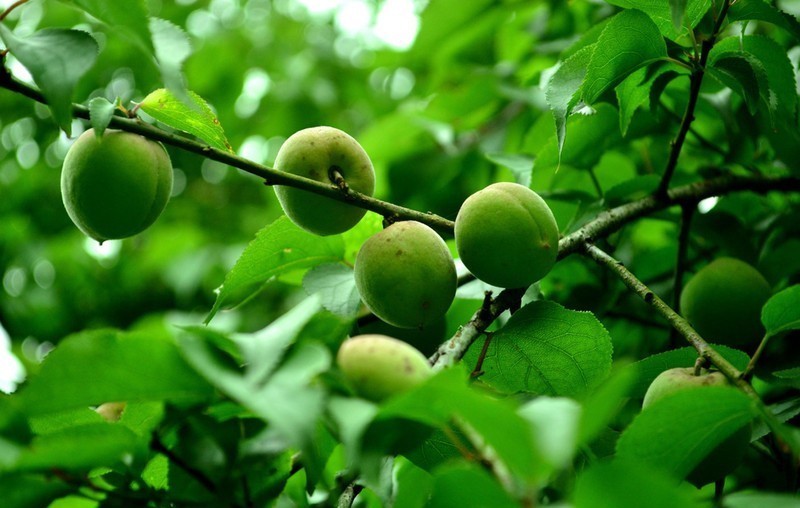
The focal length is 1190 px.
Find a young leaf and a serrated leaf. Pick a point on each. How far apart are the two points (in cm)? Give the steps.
Young leaf: pixel (111, 372), depth ≈ 34.2 cm
Serrated leaf: pixel (547, 352), depth ≈ 43.8 cm
Offset across the image ≈ 13.7 cm
Depth offset = 43.8 - 34.2 = 9.6 cm
Straight-line distance = √(offset across the image² + depth offset²) = √(13.7² + 9.6²) = 16.7 cm
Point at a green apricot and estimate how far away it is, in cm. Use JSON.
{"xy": [722, 450], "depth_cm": 39.5}
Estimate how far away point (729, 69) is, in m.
0.447
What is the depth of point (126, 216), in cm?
43.6
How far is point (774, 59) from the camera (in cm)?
47.3
